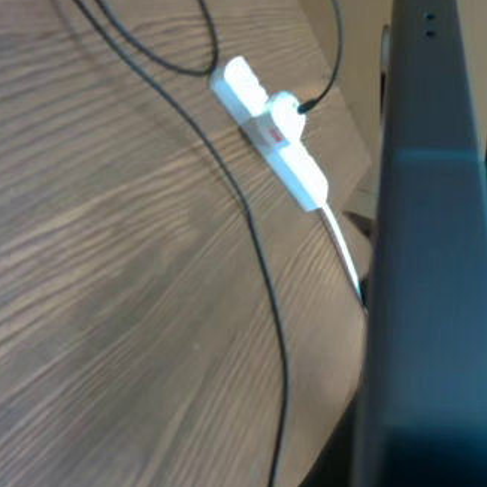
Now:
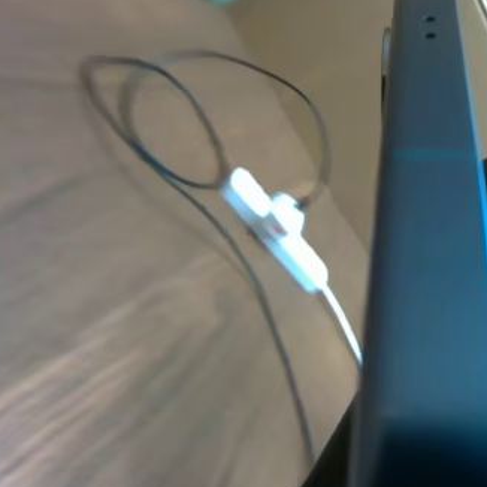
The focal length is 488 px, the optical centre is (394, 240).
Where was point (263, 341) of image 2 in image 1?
[248, 263]
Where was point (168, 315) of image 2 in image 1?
[128, 227]
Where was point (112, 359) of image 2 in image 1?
[49, 277]
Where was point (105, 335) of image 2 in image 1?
[40, 247]
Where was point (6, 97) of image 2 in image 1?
out of view
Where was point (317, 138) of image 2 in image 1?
[333, 32]
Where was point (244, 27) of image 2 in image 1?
out of view
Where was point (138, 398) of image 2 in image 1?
[81, 325]
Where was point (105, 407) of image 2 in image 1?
[34, 336]
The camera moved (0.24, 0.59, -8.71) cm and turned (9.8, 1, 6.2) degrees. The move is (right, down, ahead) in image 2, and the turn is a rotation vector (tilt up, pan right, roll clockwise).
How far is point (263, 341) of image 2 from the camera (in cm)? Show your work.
Match in image 1: (248, 263)
Lens distortion: small
Corrected for the turn = (248, 263) rotated by (-9.8, -1, -6.2) degrees = (243, 365)
Parallax in y = 365 - 341 = 24 px
Pixels from centre = 365 - 240 = 125 px
Depth = (focal length · move down - pixels from centre · move ahead) / parallax = (488 · 0.59 - 125 · (-8.71)) / 24 = (287.92 - (-1088.75)) / 24 = 1376.67 / 24 = 57.4 cm
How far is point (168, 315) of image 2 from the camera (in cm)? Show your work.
Match in image 1: (128, 227)
Lens distortion: small
Corrected for the turn = (128, 227) rotated by (-9.8, -1, -6.2) degrees = (117, 341)
Parallax in x = 117 - 168 = -51 px
Pixels from centre = 117 - 394 = -277 px
Depth = (focal length · move right - pixels from centre · move ahead) / parallax = (488 · 0.24 - (-277) · (-8.71)) / (-51) = (117.12 - 2412.67) / (-51) = -2295.55 / (-51) = 45.0 cm
